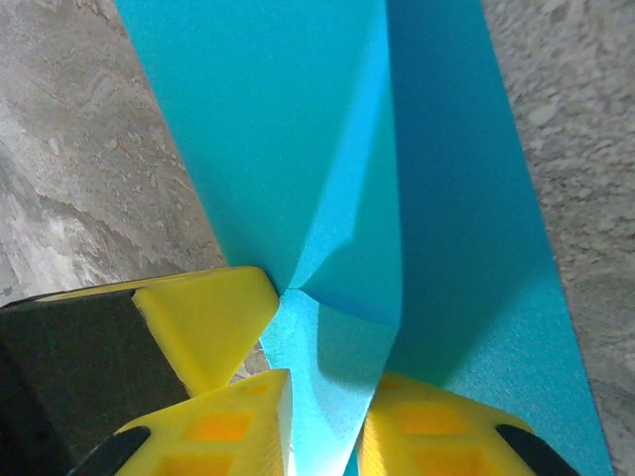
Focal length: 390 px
How far is pixel (610, 342) located from pixel (256, 34) in millimetres? A rough figure will do.
Close to 94 millimeters.

How far is pixel (38, 430) located from pixel (323, 142) in millimetres? A rough figure will do.
Close to 96 millimeters.

How far is pixel (532, 191) located from pixel (565, 305) in millimetres? A rough figure will do.
Close to 21 millimeters.

ok so pixel (532, 191) and pixel (38, 430), which one is further away from the camera in this shot
Pixel (38, 430) is further away.

How far from the camera would you say pixel (256, 34) is in millimetres? A rough figure will do.
Depth: 90 millimeters.

